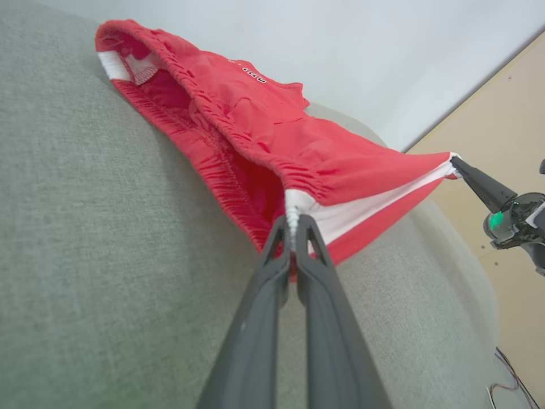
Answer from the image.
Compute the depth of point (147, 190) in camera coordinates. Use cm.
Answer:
15.3 cm
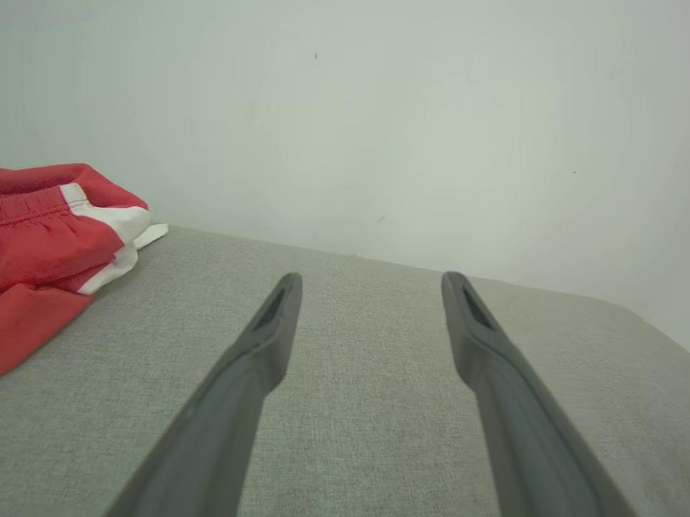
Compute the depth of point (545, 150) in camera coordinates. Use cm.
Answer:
66.0 cm
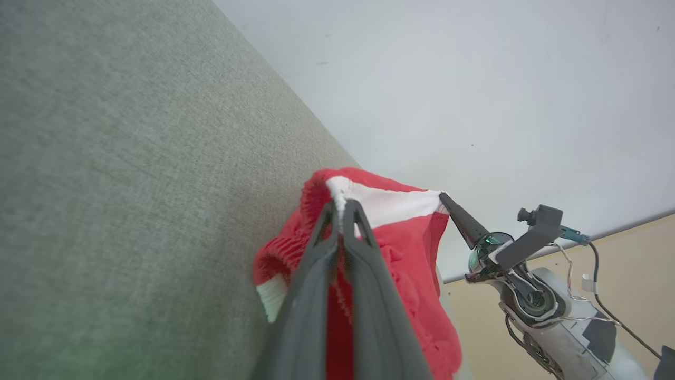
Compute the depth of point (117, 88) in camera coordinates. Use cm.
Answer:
9.5 cm
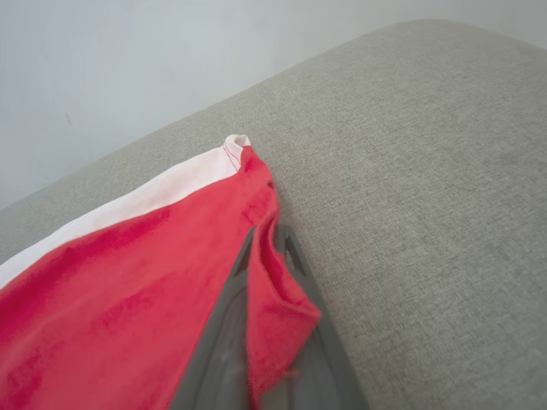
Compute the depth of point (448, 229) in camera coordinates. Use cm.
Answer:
11.4 cm
